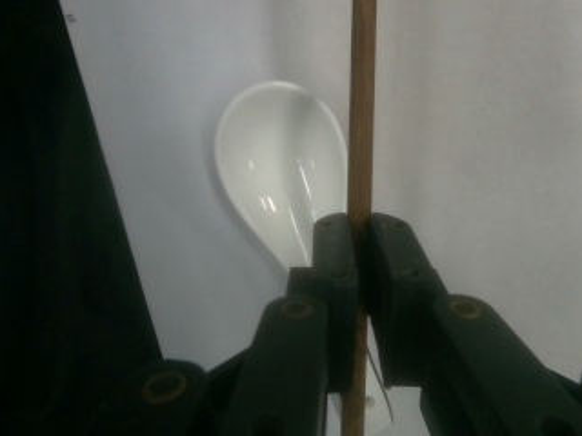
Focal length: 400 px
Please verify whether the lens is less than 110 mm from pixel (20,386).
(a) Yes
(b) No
(b)
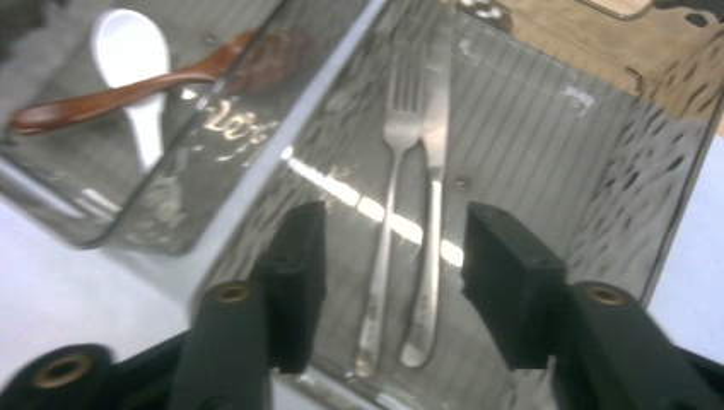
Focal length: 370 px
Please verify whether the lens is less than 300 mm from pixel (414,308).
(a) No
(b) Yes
(b)
